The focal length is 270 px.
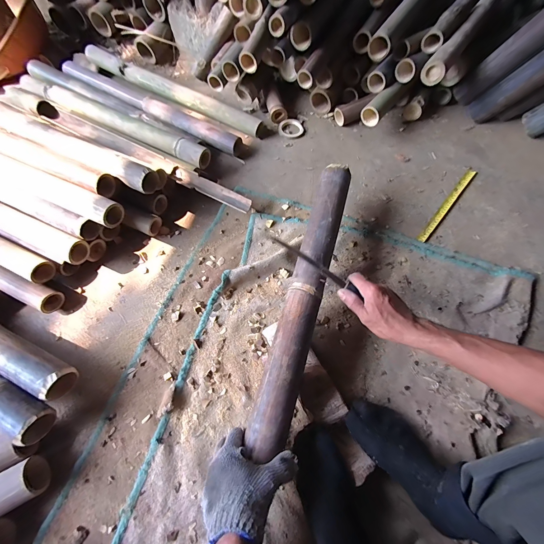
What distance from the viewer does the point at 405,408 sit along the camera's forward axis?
21.28 inches

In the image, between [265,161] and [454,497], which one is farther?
[265,161]

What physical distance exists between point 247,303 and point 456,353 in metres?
0.397

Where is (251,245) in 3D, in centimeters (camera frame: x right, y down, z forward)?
(-5.0, -6.6, 68.7)

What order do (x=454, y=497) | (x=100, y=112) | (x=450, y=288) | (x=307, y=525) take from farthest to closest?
1. (x=100, y=112)
2. (x=450, y=288)
3. (x=307, y=525)
4. (x=454, y=497)

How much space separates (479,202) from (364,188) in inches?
11.86

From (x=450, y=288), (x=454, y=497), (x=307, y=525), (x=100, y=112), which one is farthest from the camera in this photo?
(x=100, y=112)

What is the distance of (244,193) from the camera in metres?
0.753

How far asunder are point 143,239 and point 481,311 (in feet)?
2.665

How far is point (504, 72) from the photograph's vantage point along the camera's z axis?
2.387 feet

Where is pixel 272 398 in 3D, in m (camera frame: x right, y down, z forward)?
(0.000, 0.205, 0.445)

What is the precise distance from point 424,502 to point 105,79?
1.308 m

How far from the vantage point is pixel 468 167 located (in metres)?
0.765

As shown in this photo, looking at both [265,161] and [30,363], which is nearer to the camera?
[30,363]

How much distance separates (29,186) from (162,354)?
1.604ft

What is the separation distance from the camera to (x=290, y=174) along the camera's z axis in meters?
0.791

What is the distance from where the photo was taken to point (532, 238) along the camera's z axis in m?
0.678

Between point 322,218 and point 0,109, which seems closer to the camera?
point 322,218

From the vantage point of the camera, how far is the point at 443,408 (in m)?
0.532

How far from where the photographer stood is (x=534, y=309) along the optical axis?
23.83 inches

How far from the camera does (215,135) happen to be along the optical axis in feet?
2.542

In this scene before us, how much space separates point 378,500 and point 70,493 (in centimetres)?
54.7

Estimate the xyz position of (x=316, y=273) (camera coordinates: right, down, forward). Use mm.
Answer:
(84, 3, 516)
